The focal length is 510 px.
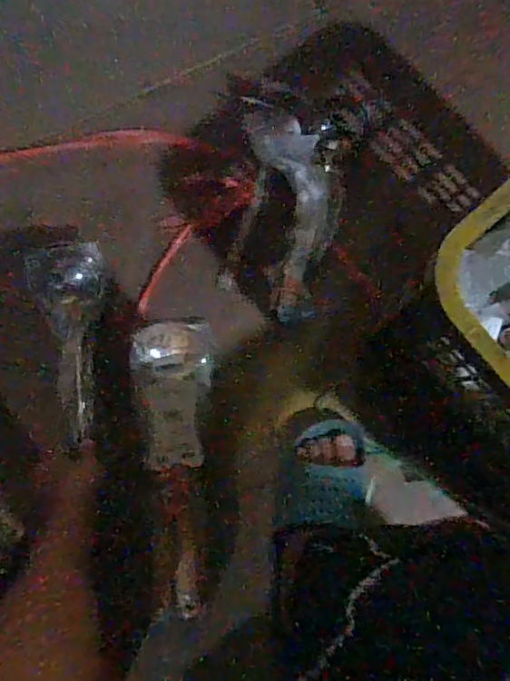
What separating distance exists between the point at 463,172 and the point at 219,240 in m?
0.37

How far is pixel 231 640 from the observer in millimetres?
595

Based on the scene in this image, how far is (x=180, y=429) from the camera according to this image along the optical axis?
66.4 cm

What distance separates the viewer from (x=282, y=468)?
0.67 metres

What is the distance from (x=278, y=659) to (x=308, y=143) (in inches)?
25.93

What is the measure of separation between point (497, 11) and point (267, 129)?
33.3 cm

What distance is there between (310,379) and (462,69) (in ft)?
1.59

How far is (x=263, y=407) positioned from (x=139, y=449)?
17.3 cm

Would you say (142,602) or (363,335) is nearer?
(142,602)

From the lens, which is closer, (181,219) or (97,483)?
(97,483)

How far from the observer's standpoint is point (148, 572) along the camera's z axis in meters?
0.61

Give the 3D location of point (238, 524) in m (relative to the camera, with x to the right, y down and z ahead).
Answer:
(-0.021, 0.232, 0.643)

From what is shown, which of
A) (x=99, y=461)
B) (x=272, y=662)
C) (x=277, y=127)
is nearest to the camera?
(x=272, y=662)

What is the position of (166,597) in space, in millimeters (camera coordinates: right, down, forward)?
(-105, 306, 604)

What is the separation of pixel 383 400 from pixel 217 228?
0.35 metres

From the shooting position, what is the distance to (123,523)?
0.63 meters

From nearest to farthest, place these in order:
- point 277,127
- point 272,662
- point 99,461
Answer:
point 272,662 → point 99,461 → point 277,127

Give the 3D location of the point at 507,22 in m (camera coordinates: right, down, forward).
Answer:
(0.329, -0.414, 0.663)

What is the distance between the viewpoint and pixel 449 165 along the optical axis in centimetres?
75.4

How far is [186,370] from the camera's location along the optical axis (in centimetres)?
69.0

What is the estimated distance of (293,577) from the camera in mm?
624

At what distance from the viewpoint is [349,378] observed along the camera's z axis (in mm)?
696
